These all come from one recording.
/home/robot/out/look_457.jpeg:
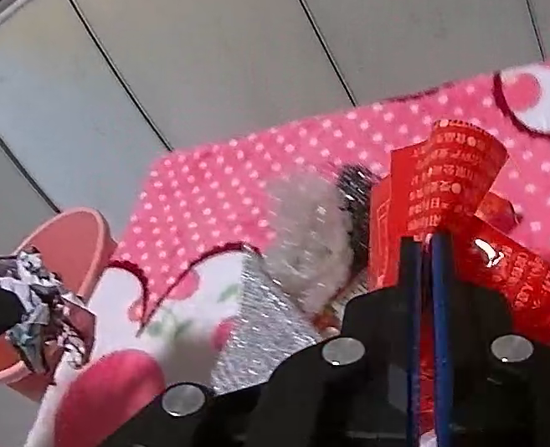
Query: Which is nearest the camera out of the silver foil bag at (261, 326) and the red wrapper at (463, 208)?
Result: The red wrapper
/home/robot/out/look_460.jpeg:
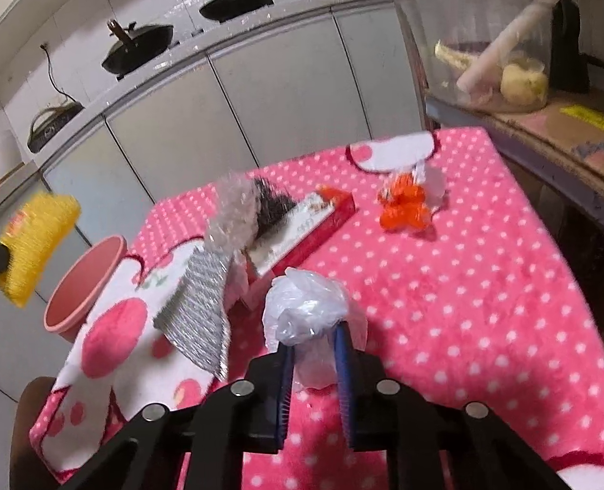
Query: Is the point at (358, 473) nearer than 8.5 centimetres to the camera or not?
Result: No
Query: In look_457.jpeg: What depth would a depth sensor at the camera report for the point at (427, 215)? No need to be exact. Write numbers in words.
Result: Thirteen centimetres
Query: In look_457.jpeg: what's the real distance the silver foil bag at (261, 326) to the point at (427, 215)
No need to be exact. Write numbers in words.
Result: Twelve centimetres
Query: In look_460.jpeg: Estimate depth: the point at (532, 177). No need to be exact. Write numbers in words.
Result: Twenty-six centimetres
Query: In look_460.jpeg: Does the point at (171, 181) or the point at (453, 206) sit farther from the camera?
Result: The point at (171, 181)
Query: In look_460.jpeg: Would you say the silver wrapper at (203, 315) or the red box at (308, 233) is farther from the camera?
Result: The red box
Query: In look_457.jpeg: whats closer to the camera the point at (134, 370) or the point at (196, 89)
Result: The point at (134, 370)
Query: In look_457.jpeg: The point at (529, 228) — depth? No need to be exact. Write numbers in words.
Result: Twenty-five centimetres
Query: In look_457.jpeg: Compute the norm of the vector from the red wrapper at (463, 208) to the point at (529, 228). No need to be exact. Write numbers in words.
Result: Sixteen centimetres
